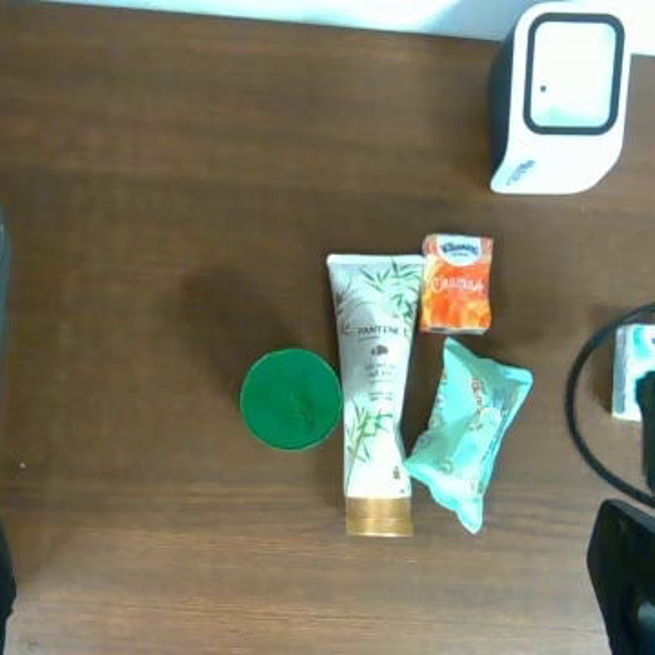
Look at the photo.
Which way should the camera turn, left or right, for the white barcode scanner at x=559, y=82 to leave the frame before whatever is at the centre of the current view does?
Left.

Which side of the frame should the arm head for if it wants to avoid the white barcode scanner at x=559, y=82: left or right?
Left.

